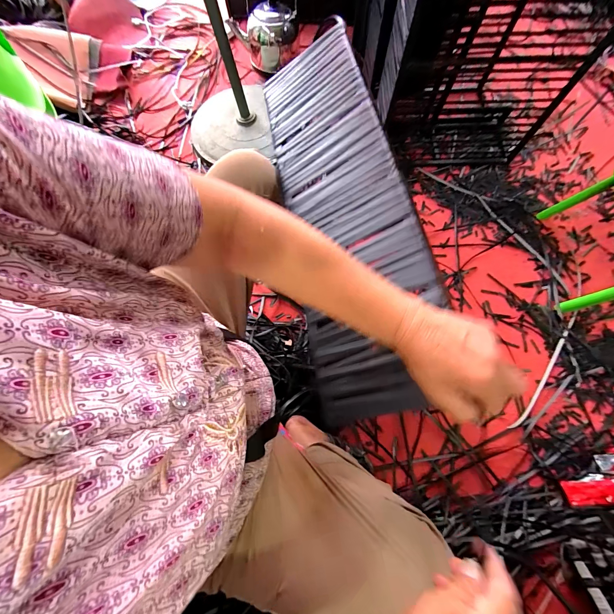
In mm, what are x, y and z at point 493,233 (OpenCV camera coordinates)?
(637, -250, 987)

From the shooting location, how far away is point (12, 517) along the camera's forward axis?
4.87 inches

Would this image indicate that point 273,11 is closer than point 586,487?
No

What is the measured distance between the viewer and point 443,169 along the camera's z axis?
107.1 cm

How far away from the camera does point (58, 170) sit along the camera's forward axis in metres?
0.171

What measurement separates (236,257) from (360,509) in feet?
1.234

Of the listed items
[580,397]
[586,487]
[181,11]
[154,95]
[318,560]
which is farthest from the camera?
[181,11]

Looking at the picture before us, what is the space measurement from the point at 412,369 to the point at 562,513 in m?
0.813

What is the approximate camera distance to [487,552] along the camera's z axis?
26.6cm

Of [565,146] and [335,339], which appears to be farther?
[565,146]

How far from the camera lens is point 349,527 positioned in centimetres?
36.7

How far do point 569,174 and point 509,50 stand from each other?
0.526 metres

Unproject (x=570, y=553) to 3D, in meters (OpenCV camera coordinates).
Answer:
(0.623, 0.583, 0.683)

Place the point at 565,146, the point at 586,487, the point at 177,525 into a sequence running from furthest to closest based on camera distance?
the point at 565,146 > the point at 586,487 > the point at 177,525

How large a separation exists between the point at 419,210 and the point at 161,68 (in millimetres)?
1352

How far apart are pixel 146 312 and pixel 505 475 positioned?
0.937 meters

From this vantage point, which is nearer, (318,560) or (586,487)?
(318,560)

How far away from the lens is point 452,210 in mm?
1024

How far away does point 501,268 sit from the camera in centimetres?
95.0

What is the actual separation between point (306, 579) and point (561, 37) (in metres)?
1.314

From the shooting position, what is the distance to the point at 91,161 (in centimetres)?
18.6

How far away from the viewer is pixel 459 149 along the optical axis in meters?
1.062

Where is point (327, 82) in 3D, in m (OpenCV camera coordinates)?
(0.038, -0.413, 0.533)
